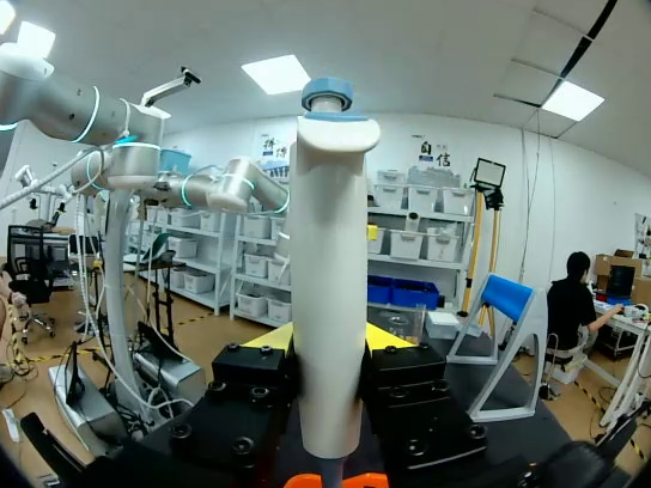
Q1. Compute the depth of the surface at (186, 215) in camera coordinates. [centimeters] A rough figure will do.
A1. The depth is 299 cm.

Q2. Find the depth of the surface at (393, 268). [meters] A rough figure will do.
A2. It's 2.69 m away.

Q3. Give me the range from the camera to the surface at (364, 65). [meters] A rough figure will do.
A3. Estimated at 1.86 m.

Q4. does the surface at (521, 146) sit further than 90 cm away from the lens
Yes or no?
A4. Yes.

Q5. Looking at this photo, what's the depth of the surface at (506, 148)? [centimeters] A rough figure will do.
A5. Roughly 224 cm.

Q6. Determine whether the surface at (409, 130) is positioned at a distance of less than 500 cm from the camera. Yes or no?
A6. Yes.

